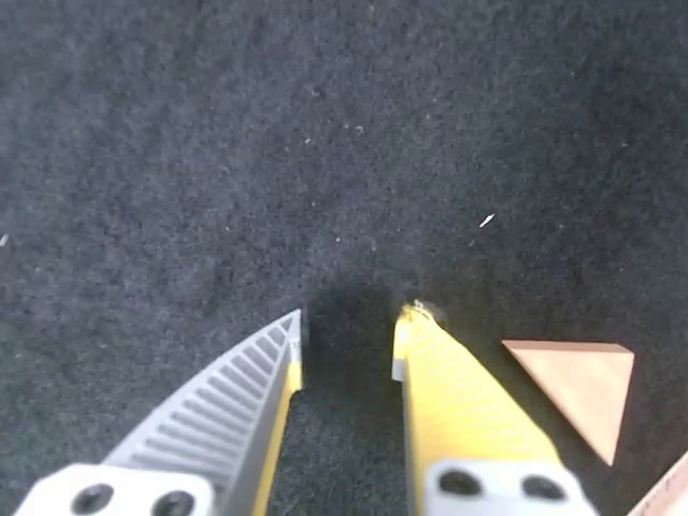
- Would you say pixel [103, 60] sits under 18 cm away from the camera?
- Yes.
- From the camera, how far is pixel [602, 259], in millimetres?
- It's 130 mm away.
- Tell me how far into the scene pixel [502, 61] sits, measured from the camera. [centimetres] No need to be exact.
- Maybe 12 cm.
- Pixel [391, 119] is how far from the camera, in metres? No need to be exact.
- Roughly 0.12 m.
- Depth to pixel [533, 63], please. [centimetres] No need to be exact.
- That's 12 cm.
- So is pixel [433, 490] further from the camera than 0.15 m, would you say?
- No.
